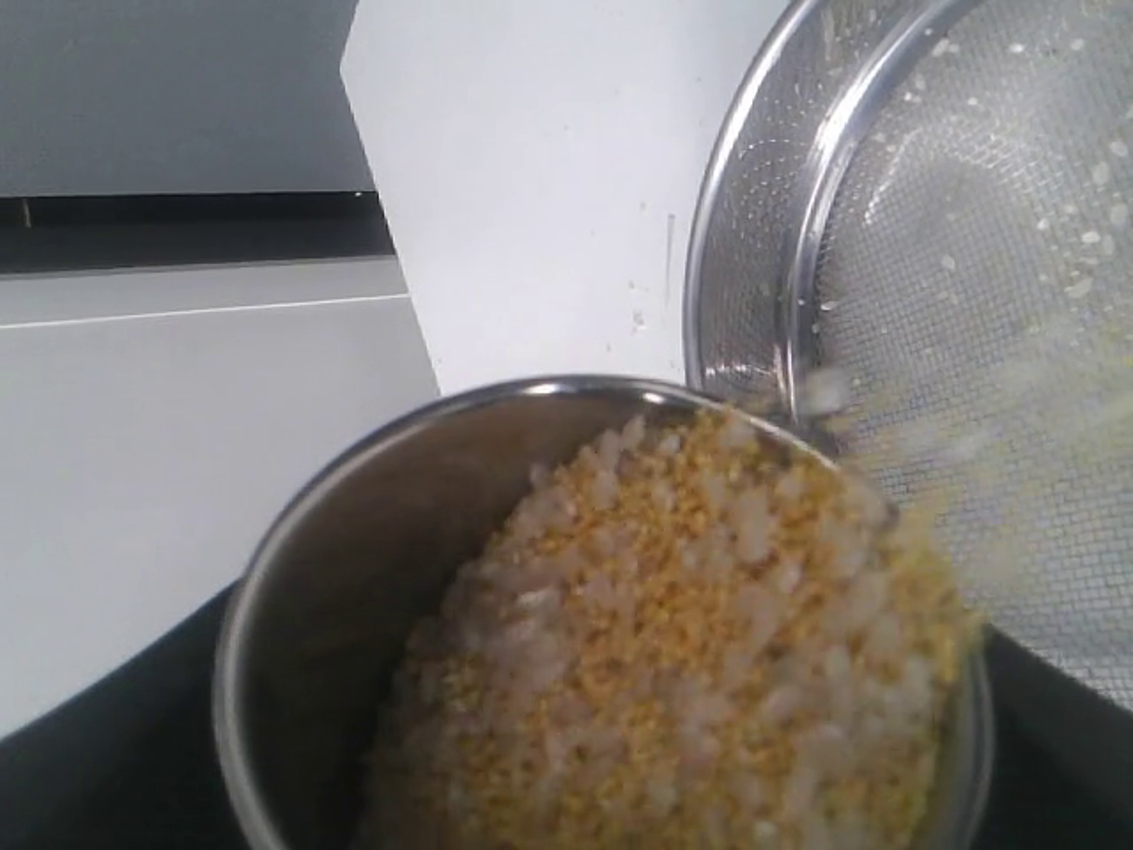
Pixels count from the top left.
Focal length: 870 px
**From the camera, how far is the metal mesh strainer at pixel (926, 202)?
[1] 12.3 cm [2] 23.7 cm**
[2]

